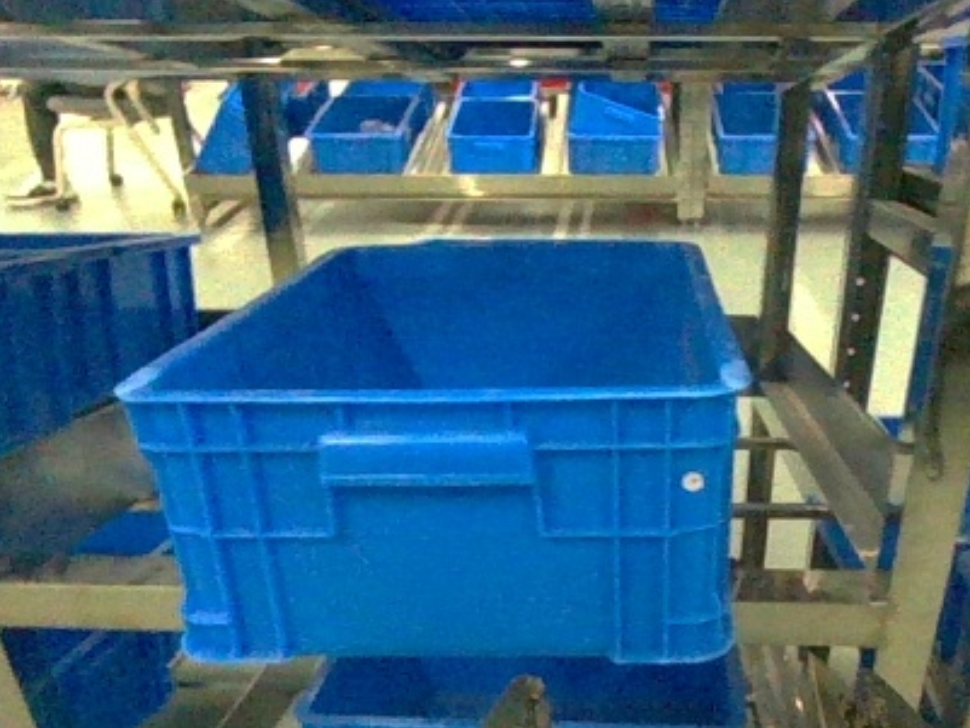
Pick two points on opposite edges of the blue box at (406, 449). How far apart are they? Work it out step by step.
True span ≈ 30.2 cm
Endpoints: (143, 448), (731, 452)
Span in the image = √((731 − 143)² + (452 − 448)²) = 588 px
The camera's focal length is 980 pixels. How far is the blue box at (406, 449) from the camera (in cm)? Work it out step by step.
Depth = focal length × true span ÷ span in the image = 980 × 30.2 ÷ 588 = 50.3 cm
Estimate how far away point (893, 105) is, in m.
1.11
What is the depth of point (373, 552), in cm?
52.2
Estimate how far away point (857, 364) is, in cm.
125.9
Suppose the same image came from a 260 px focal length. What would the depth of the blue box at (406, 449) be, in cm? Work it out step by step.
Depth = focal length × true span ÷ span in the image = 260 × 30.2 ÷ 588 = 13.4 cm
